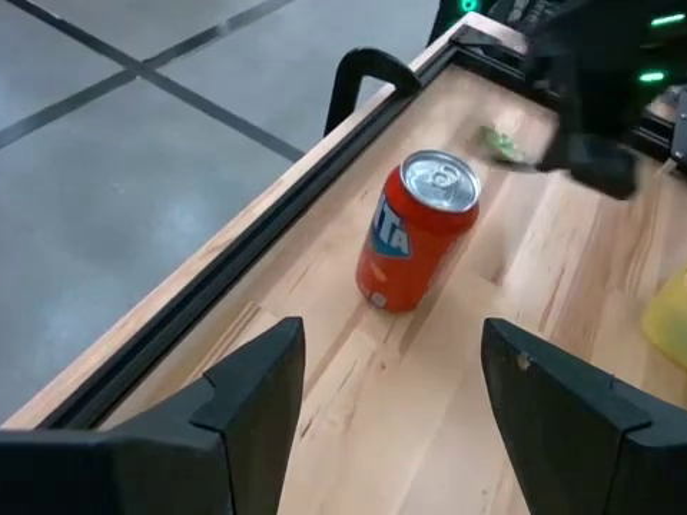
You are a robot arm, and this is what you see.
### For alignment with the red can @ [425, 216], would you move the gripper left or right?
right

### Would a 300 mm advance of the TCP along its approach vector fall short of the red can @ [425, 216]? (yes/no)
No.

